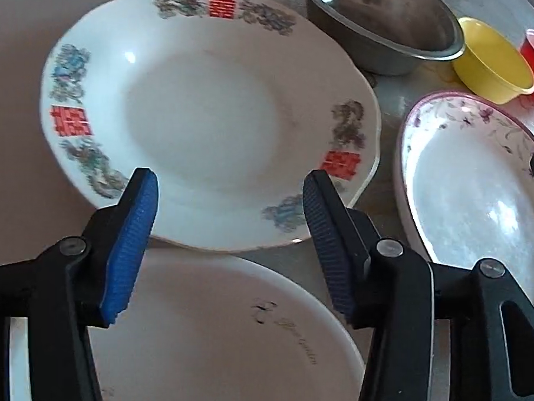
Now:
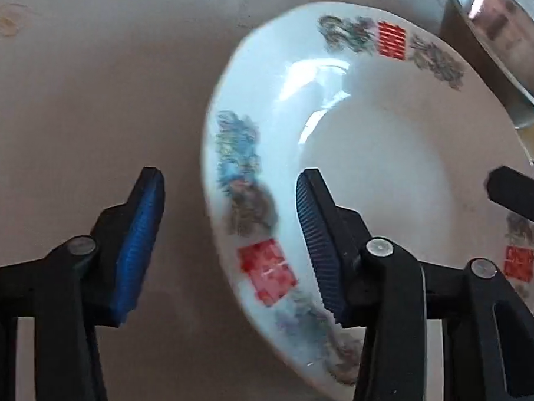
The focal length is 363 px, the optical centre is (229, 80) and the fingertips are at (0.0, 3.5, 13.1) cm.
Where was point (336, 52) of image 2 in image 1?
[169, 17]
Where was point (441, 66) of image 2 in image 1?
[271, 20]
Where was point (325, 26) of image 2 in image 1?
[159, 1]
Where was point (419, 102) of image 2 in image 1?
[249, 48]
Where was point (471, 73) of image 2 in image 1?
[303, 22]
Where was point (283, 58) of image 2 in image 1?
[123, 21]
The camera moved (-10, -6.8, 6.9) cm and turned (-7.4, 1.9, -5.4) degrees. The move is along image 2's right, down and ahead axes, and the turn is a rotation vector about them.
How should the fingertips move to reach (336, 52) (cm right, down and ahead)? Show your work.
Match in image 1: (169, 17)
Lens distortion: small
With the camera's turn undone = (169, 17) rotated by (7.4, -1.9, 5.4) degrees = (163, -39)
Parallax in x = 163 - 336 = -173 px
Pixels from centre = 163 - 229 = -66 px
Depth = (focal length · move right - pixels from centre · move ahead) / parallax = (363 · (-10) - (-66) · 6.9) / (-173) = (-3630 - (-455.4)) / (-173) = -3174.6 / (-173) = 18.4 cm
Right of the camera ≈ 5.6 cm
Down from the camera ≈ -1.5 cm
From the fingertips = (right, down, depth) - fingertips = (5.6, -1.5, 18.4) - (0.0, 3.5, 13.1) = (5.6, -5.0, 5.3) cm
Would closing now pinch that exact spot? no
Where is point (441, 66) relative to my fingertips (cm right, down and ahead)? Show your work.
Match in image 1: (271, 20)
Lens distortion: too large to triangulate
Depth by eye ≈ 19.4 cm
Right of the camera ≈ 12.9 cm
Down from the camera ≈ -0.8 cm
From the fingertips = (right, down, depth) - fingertips = (12.9, -0.8, 19.4) - (0.0, 3.5, 13.1) = (12.9, -4.3, 6.3) cm
Would closing now pinch that exact spot? no
